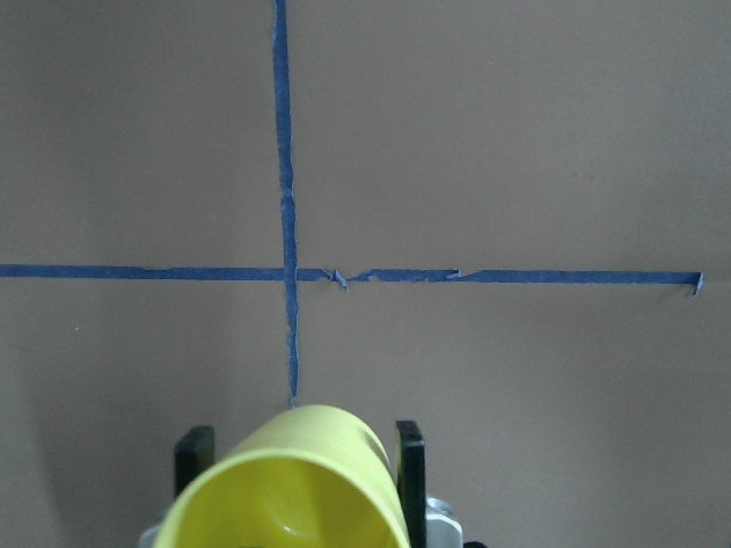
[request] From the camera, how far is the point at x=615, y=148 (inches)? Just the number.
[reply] 14.6
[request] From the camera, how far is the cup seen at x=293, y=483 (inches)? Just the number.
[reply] 7.1
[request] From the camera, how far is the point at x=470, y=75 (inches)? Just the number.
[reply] 14.0
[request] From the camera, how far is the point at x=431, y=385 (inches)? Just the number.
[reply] 16.8
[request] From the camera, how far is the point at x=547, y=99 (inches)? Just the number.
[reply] 14.2
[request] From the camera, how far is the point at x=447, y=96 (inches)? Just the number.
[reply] 14.1
